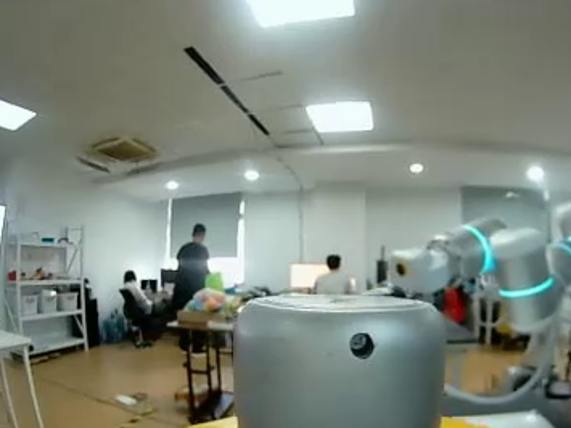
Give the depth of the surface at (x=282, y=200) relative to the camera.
5.28 meters or so.
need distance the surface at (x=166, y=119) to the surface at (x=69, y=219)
I get 2.44 meters.
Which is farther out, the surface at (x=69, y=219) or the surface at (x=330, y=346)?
I'd go with the surface at (x=69, y=219).
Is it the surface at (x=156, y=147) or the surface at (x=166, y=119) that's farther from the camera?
The surface at (x=156, y=147) is the more distant one.
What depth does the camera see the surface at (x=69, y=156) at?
3.94 meters.
